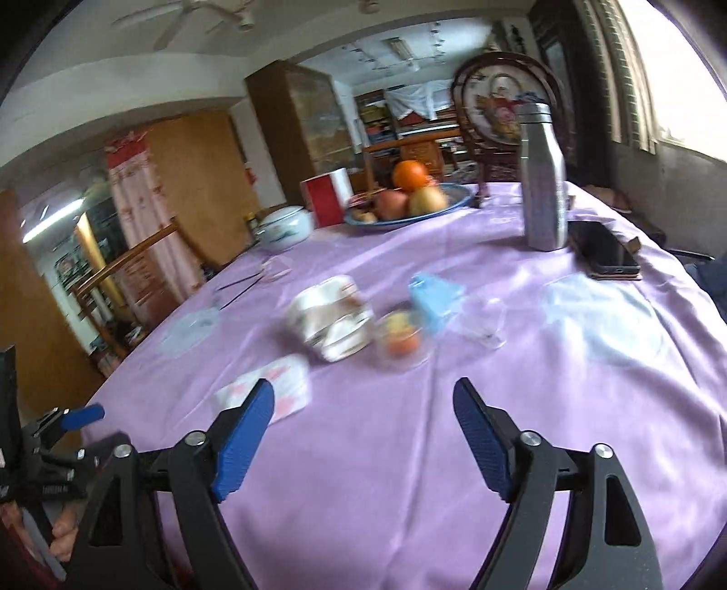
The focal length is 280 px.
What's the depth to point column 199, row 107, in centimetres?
156.4

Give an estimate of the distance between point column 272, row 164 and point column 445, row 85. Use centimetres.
361.5

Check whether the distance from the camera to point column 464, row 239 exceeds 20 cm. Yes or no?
yes

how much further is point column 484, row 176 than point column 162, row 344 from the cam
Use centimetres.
13.3

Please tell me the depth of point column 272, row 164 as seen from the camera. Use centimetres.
230.9

